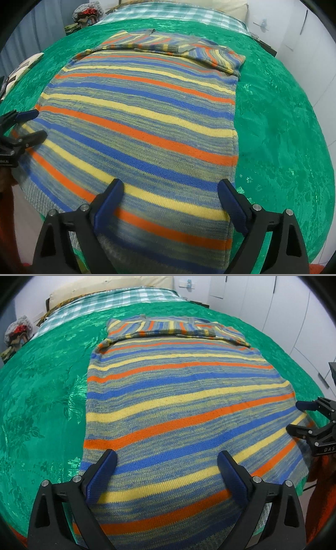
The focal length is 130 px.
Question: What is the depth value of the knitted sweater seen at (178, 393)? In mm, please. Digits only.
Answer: 124

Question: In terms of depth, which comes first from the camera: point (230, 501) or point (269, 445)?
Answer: point (230, 501)

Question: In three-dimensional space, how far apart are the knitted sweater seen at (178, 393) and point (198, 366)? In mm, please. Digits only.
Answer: 63

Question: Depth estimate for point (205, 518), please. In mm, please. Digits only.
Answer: 65

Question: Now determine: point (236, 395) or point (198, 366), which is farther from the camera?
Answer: point (198, 366)

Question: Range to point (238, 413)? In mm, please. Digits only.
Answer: 120

